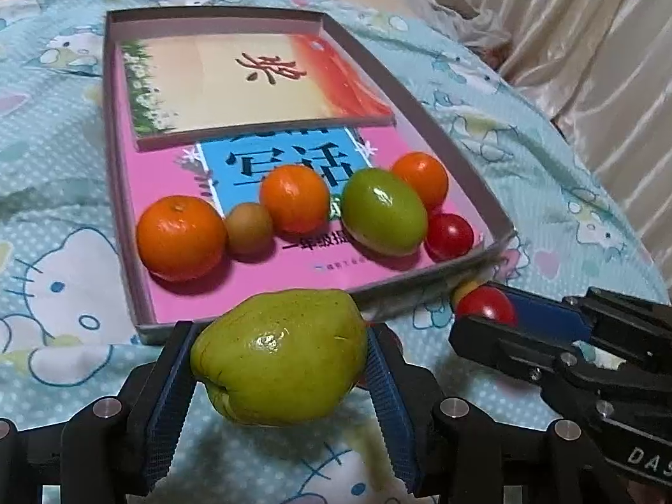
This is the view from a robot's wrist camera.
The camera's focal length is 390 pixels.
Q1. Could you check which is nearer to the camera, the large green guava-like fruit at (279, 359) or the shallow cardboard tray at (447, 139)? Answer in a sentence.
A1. The large green guava-like fruit is closer.

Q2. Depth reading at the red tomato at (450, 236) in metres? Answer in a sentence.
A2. I'd estimate 0.214 metres.

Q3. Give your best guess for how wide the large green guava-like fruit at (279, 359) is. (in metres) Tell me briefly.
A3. Something like 0.049 metres.

